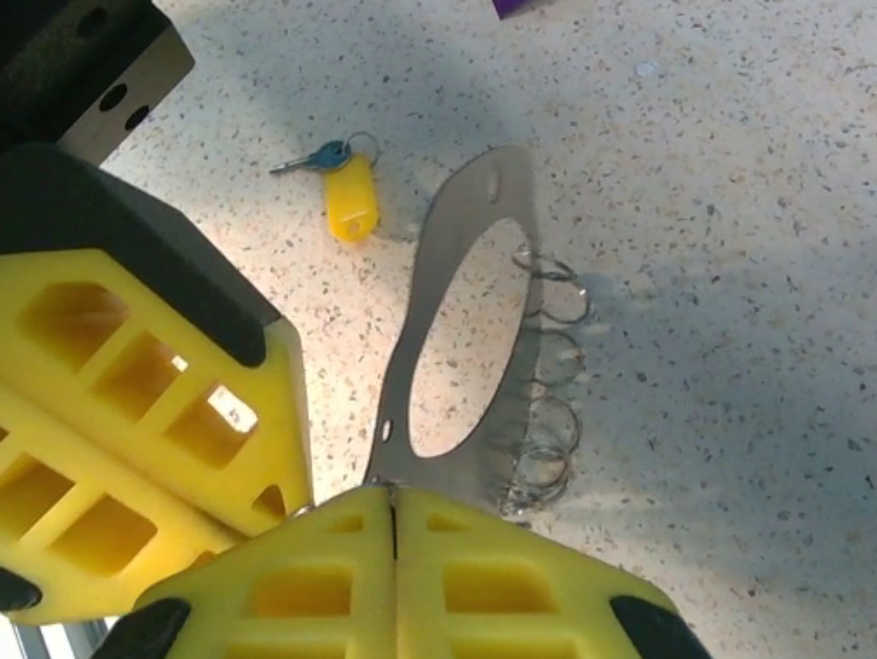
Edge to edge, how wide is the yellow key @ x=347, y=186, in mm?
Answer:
My estimate is 21 millimeters.
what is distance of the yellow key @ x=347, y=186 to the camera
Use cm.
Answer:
29.5 centimeters, roughly.
